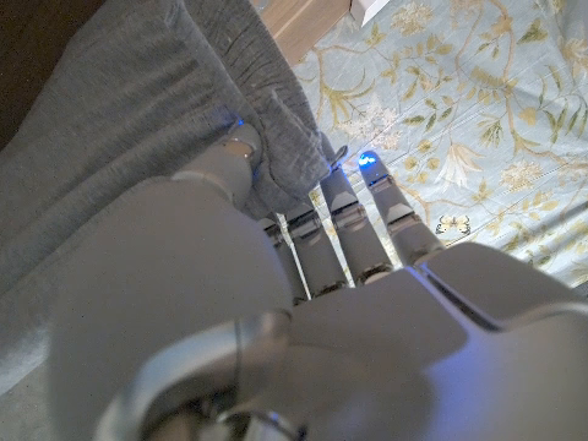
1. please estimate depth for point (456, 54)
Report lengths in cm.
Its depth is about 63.1 centimeters.
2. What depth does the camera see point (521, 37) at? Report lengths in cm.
I'd estimate 60.3 centimeters.
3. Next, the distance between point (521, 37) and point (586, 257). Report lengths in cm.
They're about 50.9 centimeters apart.
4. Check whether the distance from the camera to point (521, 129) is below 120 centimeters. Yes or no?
yes
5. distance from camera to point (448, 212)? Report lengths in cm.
66.7 centimeters from the camera.
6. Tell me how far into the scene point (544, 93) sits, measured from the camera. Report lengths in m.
That's 0.613 meters.
